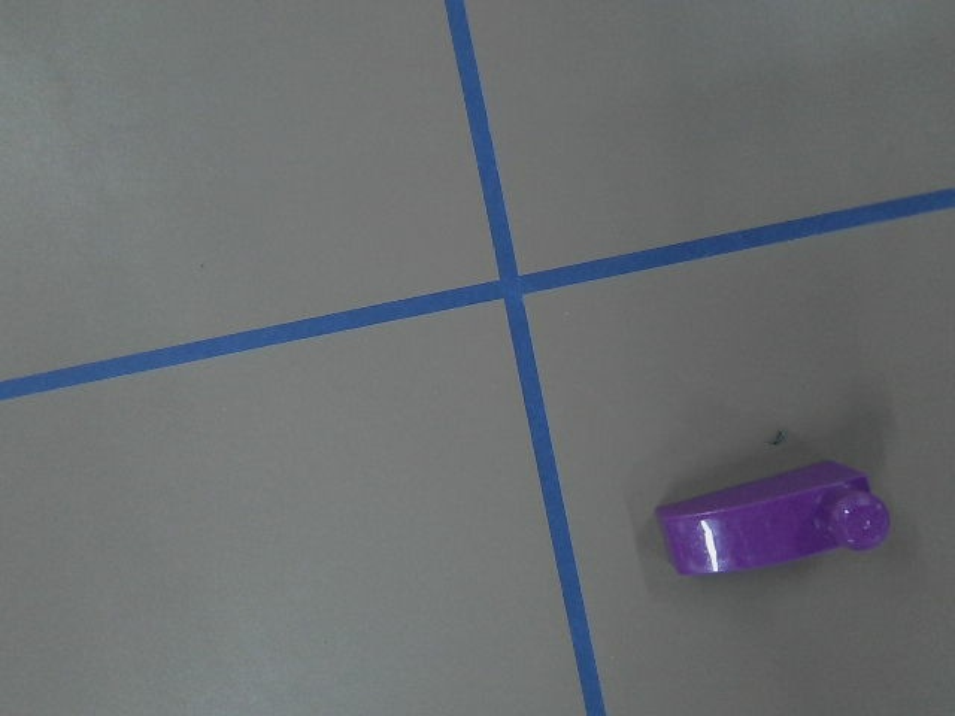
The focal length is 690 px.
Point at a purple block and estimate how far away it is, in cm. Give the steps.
Pixel: (816, 507)
Edge pixels: (665, 536), (879, 499)
Apparent size = sqrt((879 - 665)^2 + (536 - 499)^2) = 217 px
True size ≈ 10.0 cm
Depth = focal length * true size / apparent size = 690 * 10.0 / 217 = 31.8 cm
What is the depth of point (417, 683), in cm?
38.1
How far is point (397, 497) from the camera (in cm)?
37.7
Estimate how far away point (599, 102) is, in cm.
36.4
